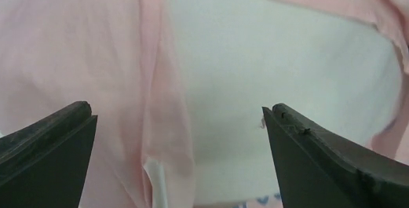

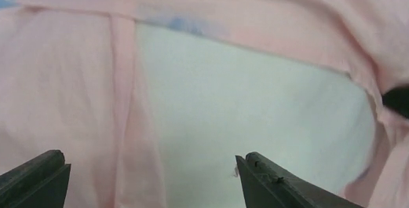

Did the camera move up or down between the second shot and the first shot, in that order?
down
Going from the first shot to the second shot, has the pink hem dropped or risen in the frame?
dropped
